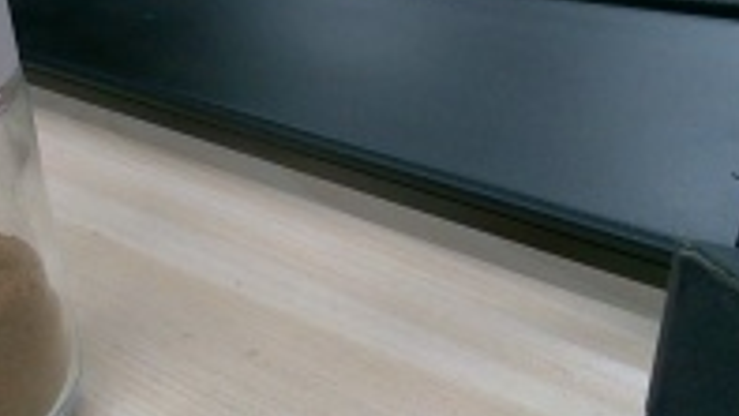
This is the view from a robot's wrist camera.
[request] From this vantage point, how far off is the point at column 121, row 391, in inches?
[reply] 8.0 inches
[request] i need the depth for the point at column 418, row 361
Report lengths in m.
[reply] 0.213 metres
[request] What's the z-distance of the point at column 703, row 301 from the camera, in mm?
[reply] 92 millimetres
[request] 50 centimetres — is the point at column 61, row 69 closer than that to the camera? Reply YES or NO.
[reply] YES
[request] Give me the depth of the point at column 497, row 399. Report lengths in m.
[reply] 0.204 metres
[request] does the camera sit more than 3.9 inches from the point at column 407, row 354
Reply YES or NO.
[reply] YES
